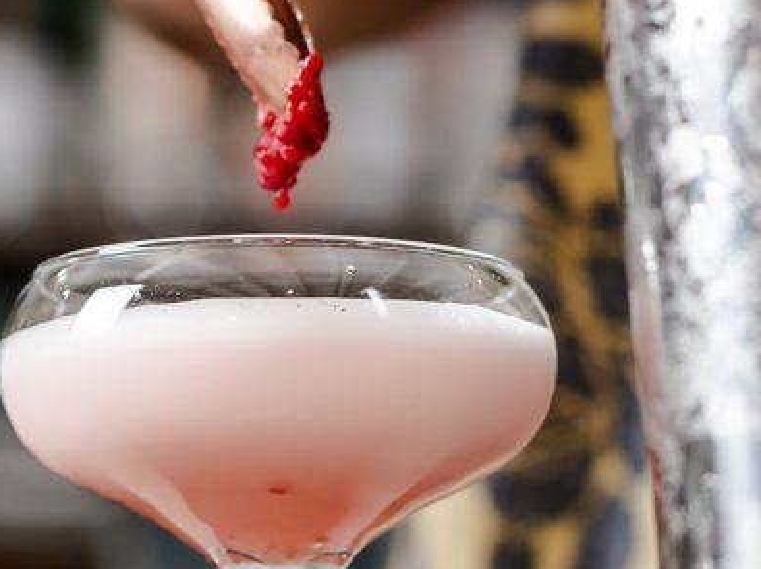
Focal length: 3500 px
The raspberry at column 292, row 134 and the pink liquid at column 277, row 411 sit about 2.8 in from each other.
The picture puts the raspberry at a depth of 24.2 in.
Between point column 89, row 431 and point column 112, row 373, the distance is 0.6 in.
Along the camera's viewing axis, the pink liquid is 26.3 in out.
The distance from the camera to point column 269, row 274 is 26.4 in.
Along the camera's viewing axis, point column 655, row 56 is 19.7 in out.
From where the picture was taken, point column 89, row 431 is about 26.9 in away.
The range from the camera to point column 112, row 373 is 26.5 in.
